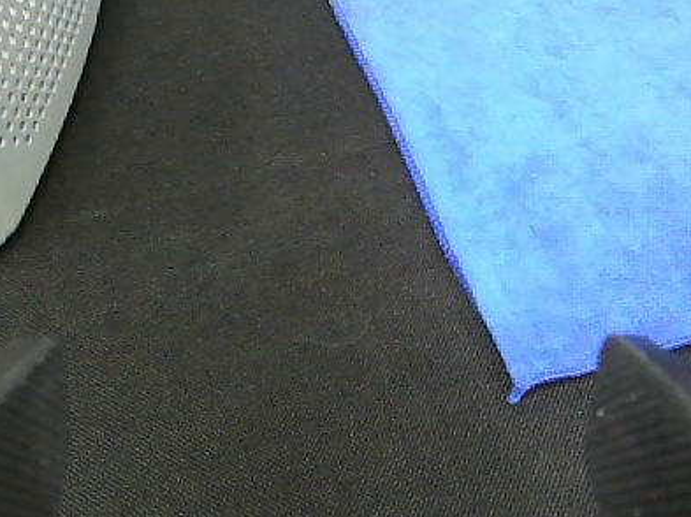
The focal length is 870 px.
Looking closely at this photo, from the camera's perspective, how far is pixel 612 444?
0.385 feet

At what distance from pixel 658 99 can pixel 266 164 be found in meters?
0.230

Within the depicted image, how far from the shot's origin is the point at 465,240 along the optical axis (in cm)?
44.7

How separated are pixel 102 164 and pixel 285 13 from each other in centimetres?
16.3

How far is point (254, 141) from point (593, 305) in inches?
8.02

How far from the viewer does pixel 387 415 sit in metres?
0.393

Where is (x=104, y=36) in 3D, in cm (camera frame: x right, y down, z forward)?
(-15.6, -14.3, 54.8)

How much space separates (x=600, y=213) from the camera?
0.455m

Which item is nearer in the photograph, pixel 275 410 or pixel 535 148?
pixel 275 410

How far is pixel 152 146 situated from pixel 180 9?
0.403 ft

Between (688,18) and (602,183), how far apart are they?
154 millimetres

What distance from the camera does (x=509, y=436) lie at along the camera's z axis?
1.270 ft

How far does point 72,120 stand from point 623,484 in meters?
0.450

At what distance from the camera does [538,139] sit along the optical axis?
1.595ft

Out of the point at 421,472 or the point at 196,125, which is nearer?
the point at 421,472

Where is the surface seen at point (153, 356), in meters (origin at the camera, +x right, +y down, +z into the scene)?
(-0.090, 0.045, 0.413)

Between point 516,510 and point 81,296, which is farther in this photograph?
point 81,296

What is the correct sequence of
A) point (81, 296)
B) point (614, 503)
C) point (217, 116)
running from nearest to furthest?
1. point (614, 503)
2. point (81, 296)
3. point (217, 116)

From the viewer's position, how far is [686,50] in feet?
1.724

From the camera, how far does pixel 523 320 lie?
41.9cm

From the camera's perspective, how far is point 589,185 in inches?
18.35

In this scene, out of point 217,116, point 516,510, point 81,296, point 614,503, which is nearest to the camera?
point 614,503

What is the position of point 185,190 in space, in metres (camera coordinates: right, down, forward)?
(-0.088, -0.037, 0.471)
